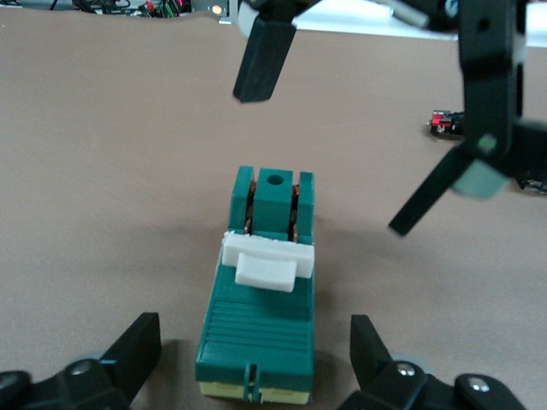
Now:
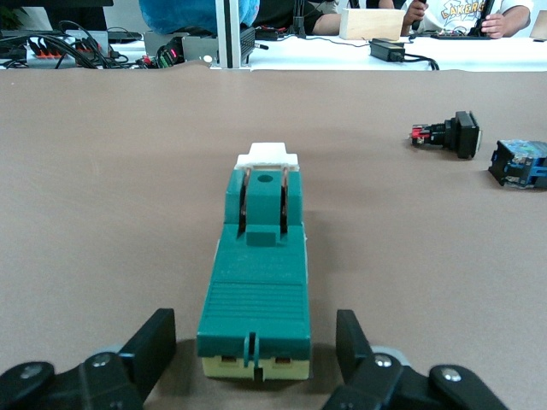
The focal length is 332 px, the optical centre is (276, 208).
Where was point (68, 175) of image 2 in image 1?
[64, 146]
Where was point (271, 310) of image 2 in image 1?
[274, 339]
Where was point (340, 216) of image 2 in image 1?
[350, 214]
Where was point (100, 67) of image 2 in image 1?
[99, 11]
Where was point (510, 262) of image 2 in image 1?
[524, 281]
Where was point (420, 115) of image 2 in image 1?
[445, 98]
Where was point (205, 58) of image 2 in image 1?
[214, 9]
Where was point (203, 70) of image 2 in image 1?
[212, 24]
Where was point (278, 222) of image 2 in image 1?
[286, 230]
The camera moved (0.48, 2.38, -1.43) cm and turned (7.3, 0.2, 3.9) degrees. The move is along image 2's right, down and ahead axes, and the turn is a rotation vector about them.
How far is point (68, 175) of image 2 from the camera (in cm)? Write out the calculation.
Same point in image 1: (64, 146)
Lens distortion: small
Corrected for the turn = (64, 146) rotated by (-7.3, -0.2, -3.9) degrees = (63, 203)
Disparity in y = 203 - 175 = 28 px
Pixels from centre = 203 - 208 = -5 px
Depth = (focal length × move down - pixels from centre × move ahead) / disparity = (332 × 2.38 - (-5) × (-1.43)) / 28 = (790.16 - 7.15) / 28 = 783.01 / 28 = 28.0 cm
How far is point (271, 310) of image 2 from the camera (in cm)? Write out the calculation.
Same point in image 1: (274, 339)
Lens distortion: small
Corrected for the turn = (274, 339) rotated by (-7.3, -0.2, -3.9) degrees = (284, 391)
Disparity in y = 391 - 310 = 81 px
Pixels from centre = 391 - 208 = 183 px
Depth = (focal length × move down - pixels from centre × move ahead) / disparity = (332 × 2.38 - 183 × (-1.43)) / 81 = (790.16 - (-261.69)) / 81 = 1051.85 / 81 = 13.0 cm
